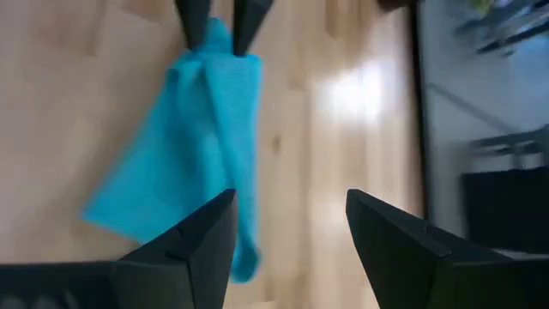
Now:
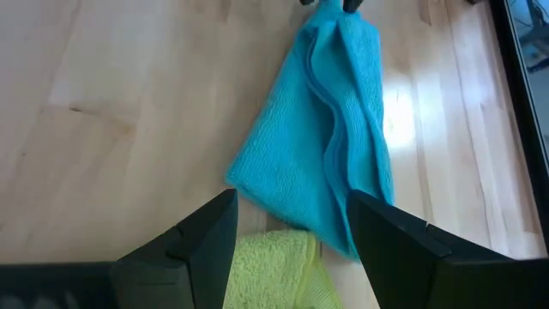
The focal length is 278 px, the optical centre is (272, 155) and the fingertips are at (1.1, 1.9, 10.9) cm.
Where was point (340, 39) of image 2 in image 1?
[205, 79]
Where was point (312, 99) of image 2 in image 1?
[180, 137]
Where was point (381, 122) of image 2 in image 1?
[249, 160]
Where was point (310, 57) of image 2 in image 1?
[175, 98]
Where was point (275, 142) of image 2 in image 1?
[140, 180]
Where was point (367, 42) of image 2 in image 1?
[240, 78]
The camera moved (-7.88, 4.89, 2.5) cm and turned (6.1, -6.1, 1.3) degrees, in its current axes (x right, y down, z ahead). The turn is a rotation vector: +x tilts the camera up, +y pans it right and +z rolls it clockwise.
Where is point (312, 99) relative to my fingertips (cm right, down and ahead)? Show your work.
Match in image 1: (180, 137)
Lens distortion: small
Without the rotation = (180, 137) rotated by (-6.1, 6.1, -1.3) degrees = (212, 168)
Shift in x = 212 - 312 = -100 px
Pixels from centre = 212 - 272 = -60 px
Depth = (focal length * move right - pixels from centre * move ahead) / shift = (278 * (-7.88) - (-60) * 2.5) / (-100) = (-2190.64 - (-150)) / (-100) = -2040.64 / (-100) = 20.4 cm
Right of the camera = (x - centre x) * depth / focal length = (312 - 272) * 20.4 / 278 = 2.9 cm
Down from the camera = (y - centre y) * depth / focal length = (99 - 155) * 20.4 / 278 = -4.1 cm
Offset = (right, down, depth) - fingertips = (2.9, -4.1, 20.4) - (1.1, 1.9, 10.9) = (1.8, -6.0, 9.5) cm
Between the fingers? no
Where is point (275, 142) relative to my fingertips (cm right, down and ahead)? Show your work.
Match in image 1: (140, 180)
Lens distortion: small
Without the rotation = (140, 180) rotated by (-6.1, 6.1, -1.3) degrees = (174, 211)
Shift in x = 174 - 275 = -101 px
Pixels from centre = 174 - 272 = -98 px
Depth = (focal length * move right - pixels from centre * move ahead) / shift = (278 * (-7.88) - (-98) * 2.5) / (-101) = (-2190.64 - (-245)) / (-101) = -1945.64 / (-101) = 19.3 cm
Right of the camera = (x - centre x) * depth / focal length = (275 - 272) * 19.3 / 278 = 0.2 cm
Down from the camera = (y - centre y) * depth / focal length = (142 - 155) * 19.3 / 278 = -0.9 cm
Offset = (right, down, depth) - fingertips = (0.2, -0.9, 19.3) - (1.1, 1.9, 10.9) = (-0.9, -2.8, 8.4) cm
Between the fingers? no
